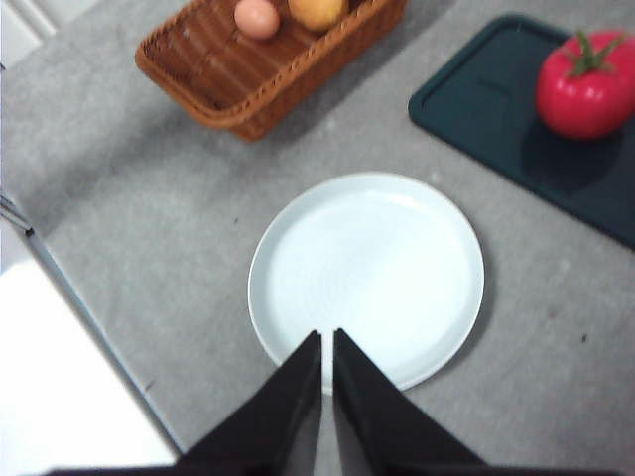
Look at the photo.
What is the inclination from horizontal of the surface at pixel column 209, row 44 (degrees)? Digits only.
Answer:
79
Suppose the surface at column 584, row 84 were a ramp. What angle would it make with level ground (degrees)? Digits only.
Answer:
21
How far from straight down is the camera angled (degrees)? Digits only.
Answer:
32
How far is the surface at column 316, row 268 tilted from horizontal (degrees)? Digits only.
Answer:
2
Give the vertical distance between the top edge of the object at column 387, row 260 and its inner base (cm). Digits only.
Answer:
1.4
